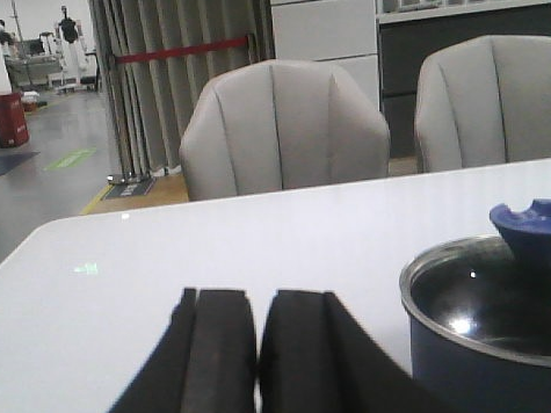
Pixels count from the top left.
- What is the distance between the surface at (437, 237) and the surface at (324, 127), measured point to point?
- 67.9 cm
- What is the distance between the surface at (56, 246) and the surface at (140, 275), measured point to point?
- 18.3 cm
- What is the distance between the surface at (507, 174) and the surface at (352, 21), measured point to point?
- 221.4 cm
